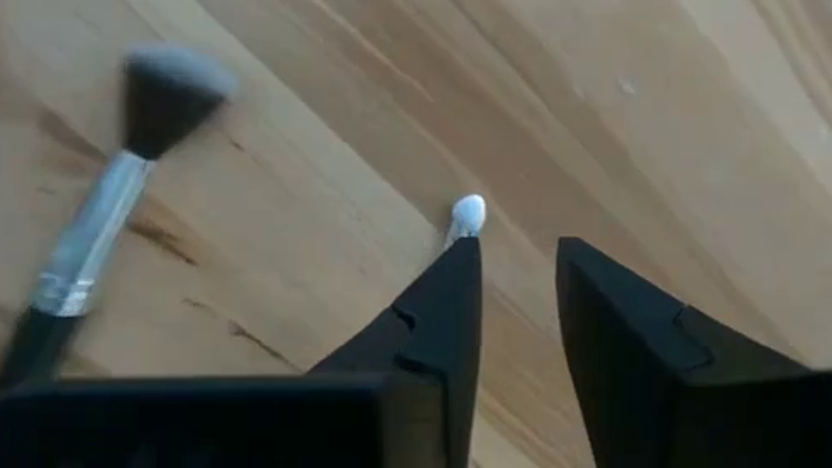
If you edit the photo so the white-tipped brush at (470, 211) and the larger dark-bristled brush at (180, 85) trade places, would the larger dark-bristled brush at (180, 85) then be on the left or right of the white-tipped brush at (470, 211)? -> right
Filling the blank in 'the larger dark-bristled brush at (180, 85) is to the ___ of the white-tipped brush at (470, 211)', which word makes it true, right or left? -> left
